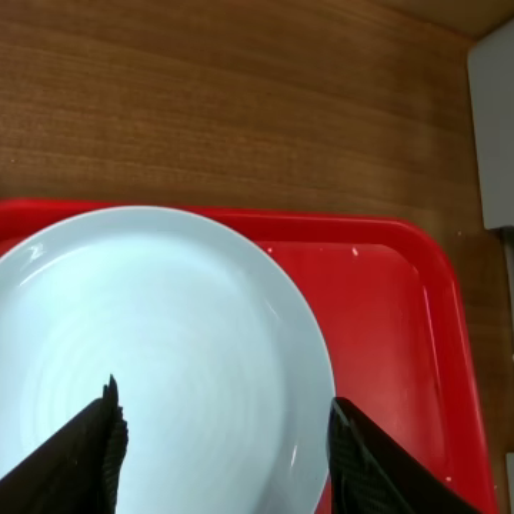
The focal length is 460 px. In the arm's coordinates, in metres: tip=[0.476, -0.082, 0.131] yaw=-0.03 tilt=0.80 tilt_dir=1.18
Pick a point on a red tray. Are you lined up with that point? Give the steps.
Red tray: at (366, 266)
Going straight down, the gripper lands at: (124, 402)
Gap right in the picture ≈ 0.144 m
Gap up in the picture ≈ 0.081 m
Picture right, in the arm's axes = (cos(yaw), sin(yaw)) = (cos(-0.03), sin(-0.03)) = (1.000, -0.030)
Picture up, in the arm's axes = (-sin(yaw), cos(yaw)) = (0.030, 1.000)
Move = gap right × picture right + gap up × picture up = 0.144 × (1.000, -0.030) + 0.081 × (0.030, 1.000) = (0.146, 0.077) m
New position = tip + move = (0.476, -0.082) + (0.146, 0.077) = (0.622, -0.005) m
Length of the move = √(0.146² + 0.077²) = 0.165 m
Lined up (within 0.02 m)? 0.165 ≥ 0.02, so no
